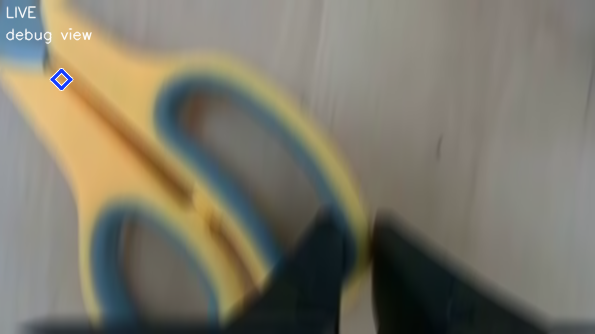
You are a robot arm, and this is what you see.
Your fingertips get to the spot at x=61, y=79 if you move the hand 75 mm to the left, 38 mm up and 14 mm forward.
